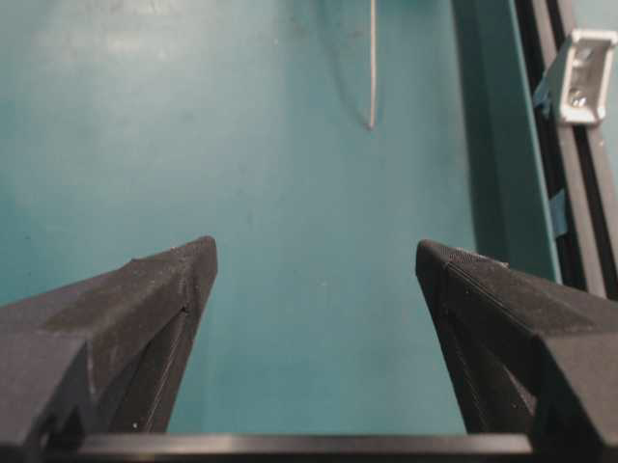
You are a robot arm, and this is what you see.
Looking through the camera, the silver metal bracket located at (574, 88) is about twenty-six centimetres away.
